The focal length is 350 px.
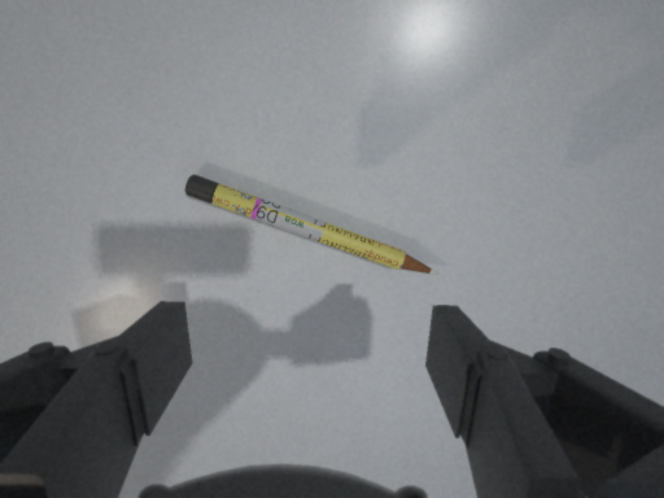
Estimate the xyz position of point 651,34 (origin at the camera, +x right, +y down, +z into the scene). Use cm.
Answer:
(15.1, -10.1, 16.6)

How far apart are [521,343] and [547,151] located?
0.380ft

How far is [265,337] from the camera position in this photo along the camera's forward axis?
210 mm

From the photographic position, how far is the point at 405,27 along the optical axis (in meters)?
0.161

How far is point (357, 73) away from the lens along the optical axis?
0.166 metres

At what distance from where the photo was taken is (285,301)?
0.667 feet

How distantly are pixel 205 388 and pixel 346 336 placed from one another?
9.5 centimetres

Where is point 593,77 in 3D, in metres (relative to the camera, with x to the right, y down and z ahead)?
(0.127, -0.084, 0.171)

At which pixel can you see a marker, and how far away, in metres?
(301, 225), 0.177 metres

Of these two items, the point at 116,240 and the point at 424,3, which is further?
the point at 116,240

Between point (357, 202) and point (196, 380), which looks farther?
point (196, 380)

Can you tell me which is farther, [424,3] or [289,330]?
[289,330]

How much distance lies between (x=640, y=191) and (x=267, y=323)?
219 mm

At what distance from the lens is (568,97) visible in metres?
0.173

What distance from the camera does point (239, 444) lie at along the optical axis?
236mm

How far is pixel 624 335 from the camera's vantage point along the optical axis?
8.66 inches

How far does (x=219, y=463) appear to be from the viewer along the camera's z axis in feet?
0.791

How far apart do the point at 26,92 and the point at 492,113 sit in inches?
8.75
